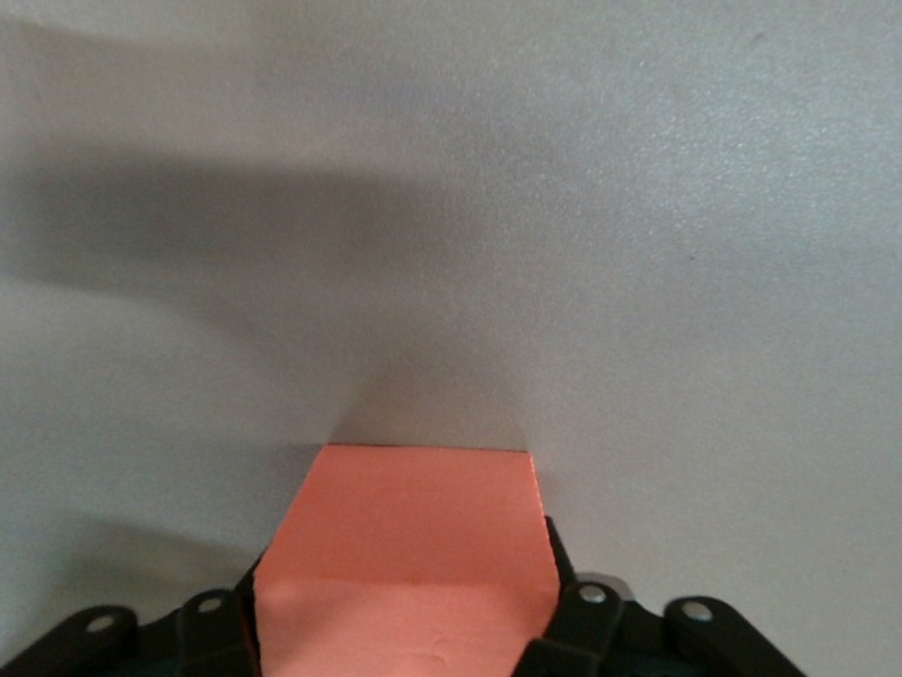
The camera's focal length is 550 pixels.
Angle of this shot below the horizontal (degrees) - 74°
